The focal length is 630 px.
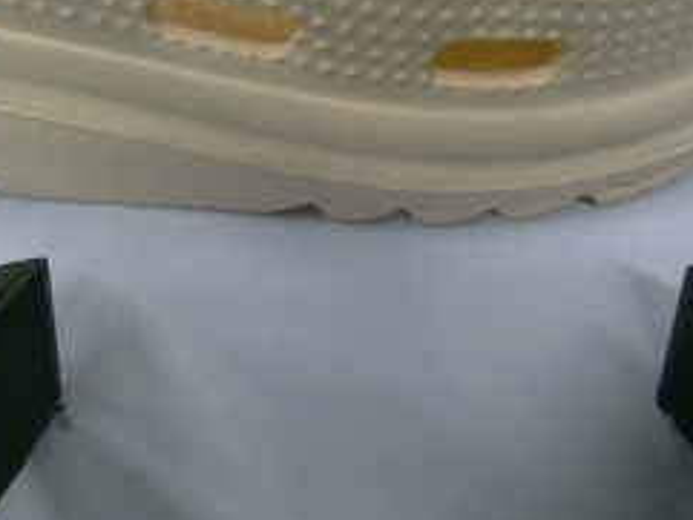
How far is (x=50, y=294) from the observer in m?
0.085

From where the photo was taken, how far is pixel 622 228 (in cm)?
14.1

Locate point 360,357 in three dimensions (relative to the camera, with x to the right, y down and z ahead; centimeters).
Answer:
(0.2, 1.9, 12.4)

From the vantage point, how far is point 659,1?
92 mm

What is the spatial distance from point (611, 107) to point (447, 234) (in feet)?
0.136

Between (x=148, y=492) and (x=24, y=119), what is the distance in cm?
7.0

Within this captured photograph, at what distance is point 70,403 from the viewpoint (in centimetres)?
11.6

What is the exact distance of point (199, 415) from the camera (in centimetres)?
11.7

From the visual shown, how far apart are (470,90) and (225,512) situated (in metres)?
0.084

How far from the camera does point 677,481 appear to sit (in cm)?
11.9

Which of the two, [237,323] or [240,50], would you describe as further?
[237,323]

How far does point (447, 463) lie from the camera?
0.117m

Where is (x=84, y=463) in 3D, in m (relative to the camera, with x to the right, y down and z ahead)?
(-0.048, 0.037, 0.112)

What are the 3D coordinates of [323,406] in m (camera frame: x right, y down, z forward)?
(-0.005, 0.028, 0.120)

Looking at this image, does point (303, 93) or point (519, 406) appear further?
point (519, 406)

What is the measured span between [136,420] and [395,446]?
49 mm

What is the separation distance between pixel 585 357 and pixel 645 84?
0.052 meters

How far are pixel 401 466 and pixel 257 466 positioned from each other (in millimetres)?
26

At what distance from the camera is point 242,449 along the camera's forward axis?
0.115 meters

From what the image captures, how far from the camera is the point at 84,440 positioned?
11.4cm
